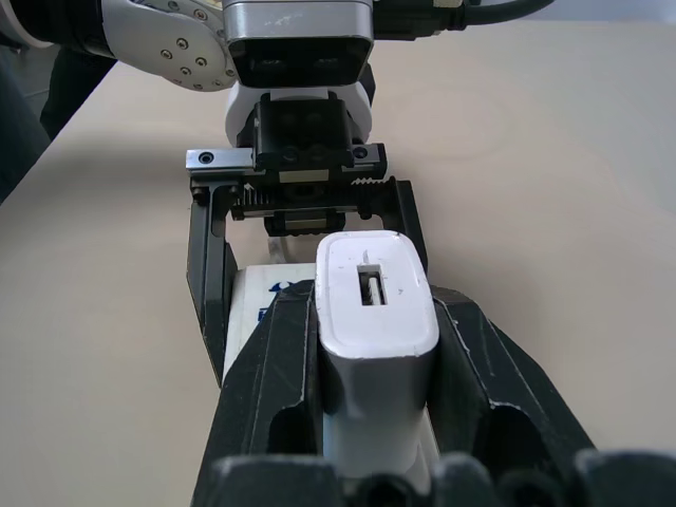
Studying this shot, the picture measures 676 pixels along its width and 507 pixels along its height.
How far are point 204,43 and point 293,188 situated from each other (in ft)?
0.326

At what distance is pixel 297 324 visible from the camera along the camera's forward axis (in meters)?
0.074

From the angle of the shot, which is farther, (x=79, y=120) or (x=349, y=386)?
(x=79, y=120)

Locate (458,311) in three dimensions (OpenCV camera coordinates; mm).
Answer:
(23, 11, 76)

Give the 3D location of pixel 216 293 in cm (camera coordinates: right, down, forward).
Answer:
(-3.9, 1.4, 14.0)

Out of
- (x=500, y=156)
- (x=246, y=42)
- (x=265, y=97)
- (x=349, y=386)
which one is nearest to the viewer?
(x=349, y=386)

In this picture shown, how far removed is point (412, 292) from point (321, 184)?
9.9 centimetres

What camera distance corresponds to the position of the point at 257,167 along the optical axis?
0.152 metres

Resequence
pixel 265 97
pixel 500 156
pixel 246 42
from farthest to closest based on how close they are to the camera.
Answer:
1. pixel 500 156
2. pixel 265 97
3. pixel 246 42

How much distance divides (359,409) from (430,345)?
0.061ft

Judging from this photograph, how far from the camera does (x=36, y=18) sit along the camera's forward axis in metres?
0.211

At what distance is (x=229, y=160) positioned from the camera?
0.161 meters

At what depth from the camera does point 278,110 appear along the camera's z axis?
0.160 m

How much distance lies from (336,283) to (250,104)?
117 millimetres

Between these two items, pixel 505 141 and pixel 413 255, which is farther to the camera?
pixel 505 141

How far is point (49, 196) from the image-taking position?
0.257 m

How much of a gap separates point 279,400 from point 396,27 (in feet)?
0.429

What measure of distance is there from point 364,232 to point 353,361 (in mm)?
35

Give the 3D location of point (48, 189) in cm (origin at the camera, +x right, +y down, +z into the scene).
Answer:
(-18.1, -4.0, 26.3)

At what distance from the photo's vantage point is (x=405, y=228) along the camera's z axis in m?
0.160

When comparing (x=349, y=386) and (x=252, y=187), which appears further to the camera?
(x=252, y=187)

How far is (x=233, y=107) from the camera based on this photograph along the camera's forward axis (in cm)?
17.7

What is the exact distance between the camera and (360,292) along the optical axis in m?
0.080
